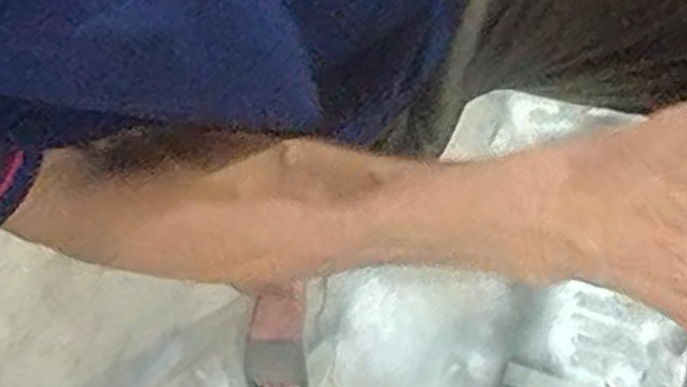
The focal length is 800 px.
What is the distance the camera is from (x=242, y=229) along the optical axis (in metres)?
0.353

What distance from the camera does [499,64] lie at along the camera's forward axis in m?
0.553

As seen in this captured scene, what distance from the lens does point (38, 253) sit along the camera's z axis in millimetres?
1562

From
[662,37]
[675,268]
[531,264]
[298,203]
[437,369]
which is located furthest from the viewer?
[437,369]

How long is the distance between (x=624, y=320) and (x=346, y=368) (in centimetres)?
53.1

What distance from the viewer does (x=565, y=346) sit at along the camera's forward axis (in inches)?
57.15

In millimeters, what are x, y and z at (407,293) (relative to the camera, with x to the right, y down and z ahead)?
(118, 184, 1470)

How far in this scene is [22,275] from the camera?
1.502m

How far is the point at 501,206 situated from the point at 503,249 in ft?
0.057

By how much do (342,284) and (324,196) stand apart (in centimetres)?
115.5

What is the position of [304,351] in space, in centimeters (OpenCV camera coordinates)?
(-6.9, 28.2, 144.0)

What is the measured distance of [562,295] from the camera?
1476 mm

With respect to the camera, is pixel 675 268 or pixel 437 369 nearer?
pixel 675 268

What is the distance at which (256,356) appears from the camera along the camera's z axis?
1.425m

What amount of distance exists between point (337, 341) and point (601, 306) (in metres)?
0.498

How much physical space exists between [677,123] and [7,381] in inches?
54.38

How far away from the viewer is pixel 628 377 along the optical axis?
1.424 metres

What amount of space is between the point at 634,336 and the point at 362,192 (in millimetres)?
1281

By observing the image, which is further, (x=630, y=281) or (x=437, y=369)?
(x=437, y=369)

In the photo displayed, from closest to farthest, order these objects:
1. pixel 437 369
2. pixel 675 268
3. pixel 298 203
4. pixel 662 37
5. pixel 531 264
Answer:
1. pixel 675 268
2. pixel 531 264
3. pixel 298 203
4. pixel 662 37
5. pixel 437 369

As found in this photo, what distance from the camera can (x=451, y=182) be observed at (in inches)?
12.20

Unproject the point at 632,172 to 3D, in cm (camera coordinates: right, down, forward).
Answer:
(9.9, -0.7, 26.9)
